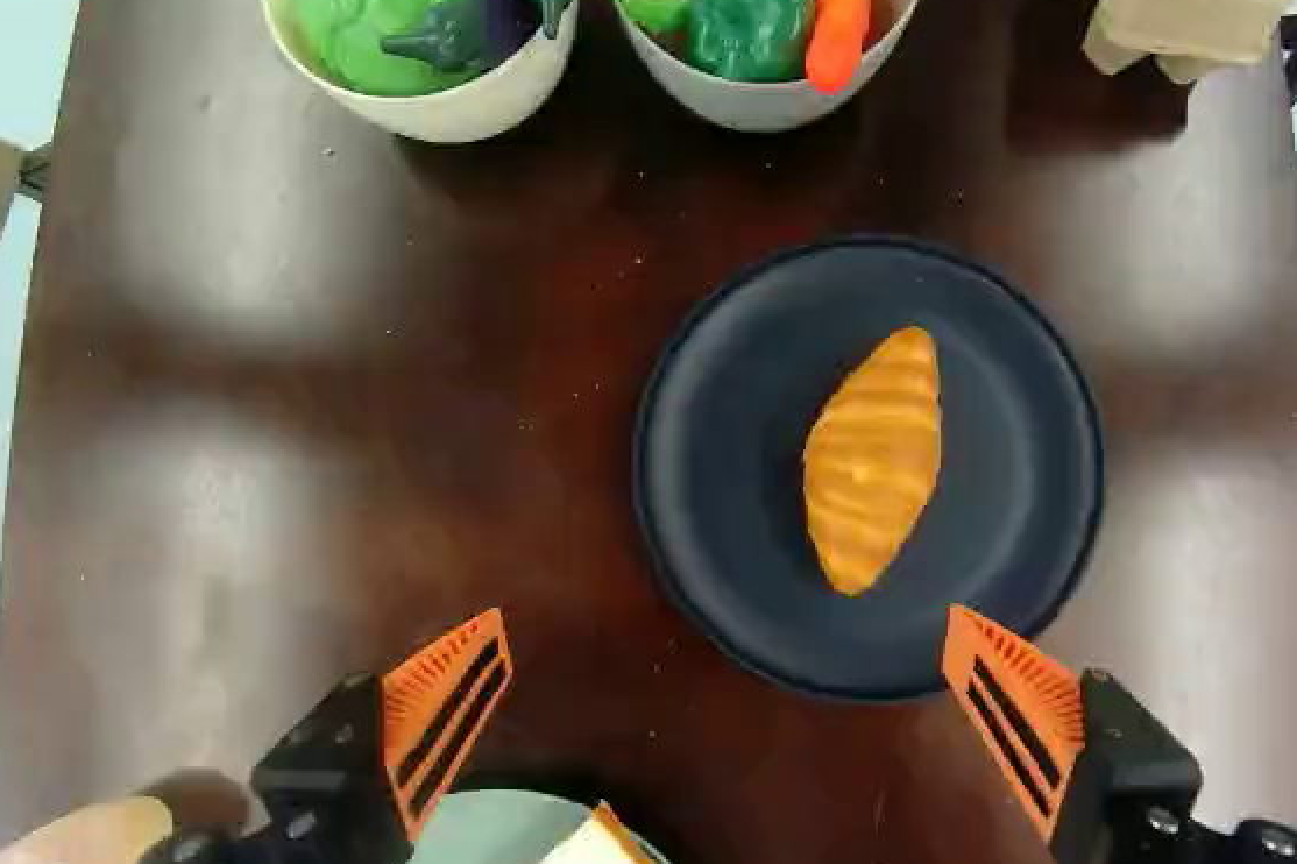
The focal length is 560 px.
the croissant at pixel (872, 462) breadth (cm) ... 6.7
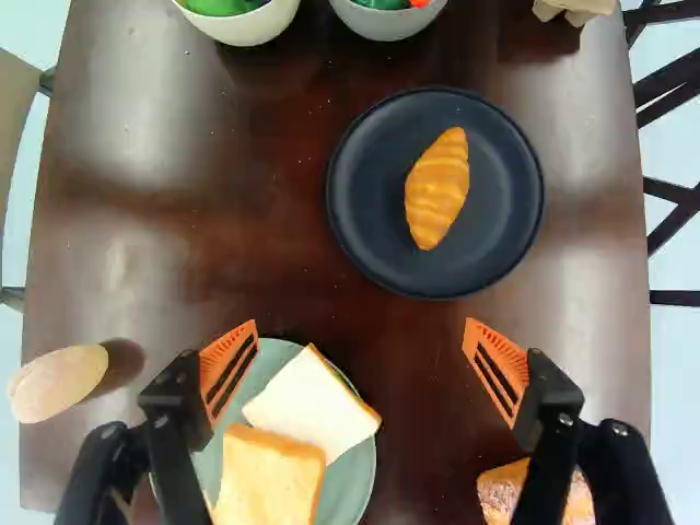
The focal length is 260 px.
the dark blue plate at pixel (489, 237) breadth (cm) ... 25.6
